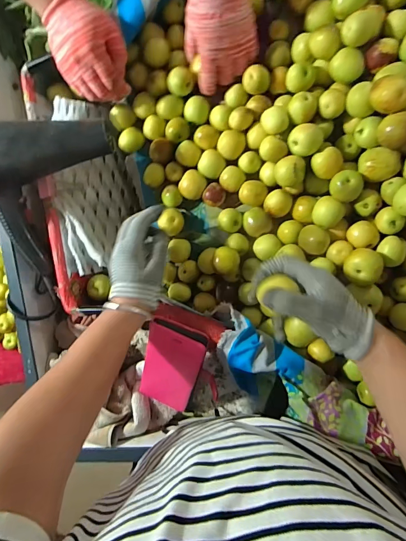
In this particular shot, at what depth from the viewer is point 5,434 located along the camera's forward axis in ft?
0.946

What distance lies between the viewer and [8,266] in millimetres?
495

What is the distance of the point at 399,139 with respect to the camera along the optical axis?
1.201 feet

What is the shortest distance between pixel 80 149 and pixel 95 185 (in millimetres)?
137

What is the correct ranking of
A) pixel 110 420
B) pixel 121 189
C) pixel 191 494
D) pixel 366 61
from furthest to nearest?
pixel 121 189, pixel 110 420, pixel 366 61, pixel 191 494

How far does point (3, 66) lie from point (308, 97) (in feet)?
1.582

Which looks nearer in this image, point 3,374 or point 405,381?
point 405,381

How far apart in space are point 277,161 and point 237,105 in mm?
105

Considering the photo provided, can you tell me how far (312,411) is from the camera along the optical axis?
1.345 ft

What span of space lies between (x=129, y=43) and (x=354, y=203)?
0.387m

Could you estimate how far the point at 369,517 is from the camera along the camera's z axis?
0.683ft

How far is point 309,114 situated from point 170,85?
196 mm

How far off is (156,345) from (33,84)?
1.380 ft

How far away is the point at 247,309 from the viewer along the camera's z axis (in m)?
0.484

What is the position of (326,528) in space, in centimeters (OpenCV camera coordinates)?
(7.5, 15.8, 20.3)

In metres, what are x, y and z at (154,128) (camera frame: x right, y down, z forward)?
(-0.072, -0.212, 0.493)

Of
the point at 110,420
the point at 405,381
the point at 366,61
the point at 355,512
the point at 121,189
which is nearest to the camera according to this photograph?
the point at 355,512

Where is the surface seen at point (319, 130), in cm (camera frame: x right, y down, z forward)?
(14.5, -17.4, 41.2)

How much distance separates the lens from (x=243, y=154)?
468 mm

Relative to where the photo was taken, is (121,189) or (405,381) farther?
(121,189)

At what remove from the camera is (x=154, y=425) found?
1.703 ft

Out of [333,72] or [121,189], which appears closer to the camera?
[333,72]

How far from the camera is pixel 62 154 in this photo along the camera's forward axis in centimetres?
42.0
